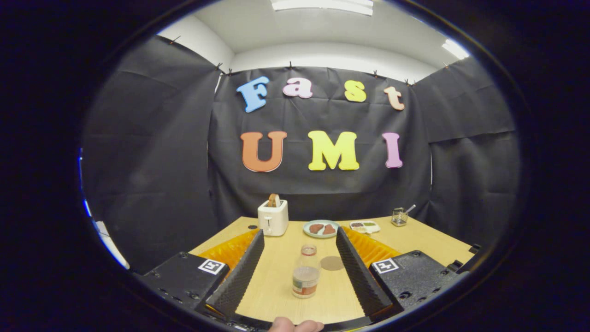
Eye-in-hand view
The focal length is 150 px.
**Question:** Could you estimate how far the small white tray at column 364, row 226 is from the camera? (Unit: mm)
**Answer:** Somewhere near 688 mm.

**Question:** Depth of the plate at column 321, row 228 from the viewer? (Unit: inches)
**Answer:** It's roughly 26.3 in from the lens.

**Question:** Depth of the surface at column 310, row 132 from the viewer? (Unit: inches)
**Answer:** It's about 39.2 in away.

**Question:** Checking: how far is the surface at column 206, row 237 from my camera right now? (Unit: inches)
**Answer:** Maybe 33.7 in.

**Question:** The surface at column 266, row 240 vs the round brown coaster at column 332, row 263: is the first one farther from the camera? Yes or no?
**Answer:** Yes

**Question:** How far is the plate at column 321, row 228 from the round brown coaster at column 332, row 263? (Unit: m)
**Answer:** Close to 0.264 m.

